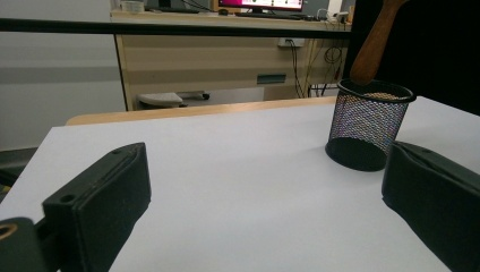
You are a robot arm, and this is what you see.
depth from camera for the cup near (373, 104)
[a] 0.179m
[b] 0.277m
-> [b] 0.277m
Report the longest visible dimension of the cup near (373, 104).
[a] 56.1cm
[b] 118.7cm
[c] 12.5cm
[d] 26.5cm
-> [c] 12.5cm
